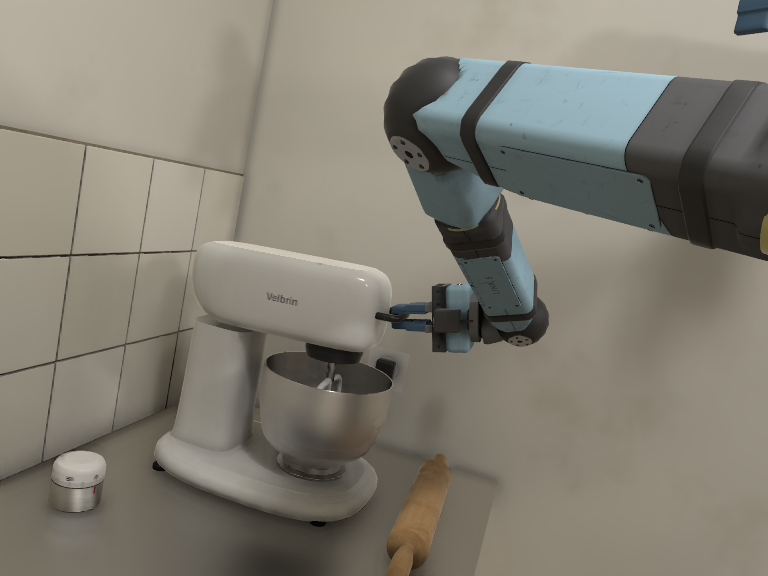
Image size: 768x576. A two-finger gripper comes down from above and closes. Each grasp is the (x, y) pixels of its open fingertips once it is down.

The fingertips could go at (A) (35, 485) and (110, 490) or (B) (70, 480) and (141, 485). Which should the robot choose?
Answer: A

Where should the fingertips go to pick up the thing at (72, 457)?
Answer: [[41, 481], [111, 481]]

